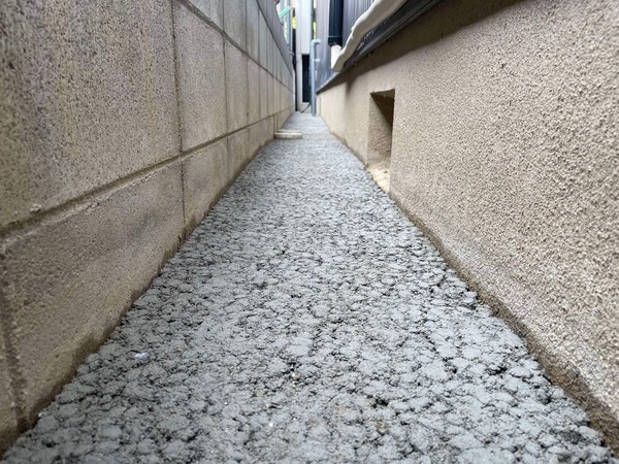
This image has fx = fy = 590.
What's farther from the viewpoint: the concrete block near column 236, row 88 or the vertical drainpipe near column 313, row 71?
vertical drainpipe
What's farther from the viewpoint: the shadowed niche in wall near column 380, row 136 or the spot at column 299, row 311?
shadowed niche in wall near column 380, row 136
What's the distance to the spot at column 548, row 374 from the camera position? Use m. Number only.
0.630
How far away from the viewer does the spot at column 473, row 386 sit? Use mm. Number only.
624
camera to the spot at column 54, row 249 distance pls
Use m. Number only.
0.586
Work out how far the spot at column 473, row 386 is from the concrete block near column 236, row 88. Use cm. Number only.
81.9
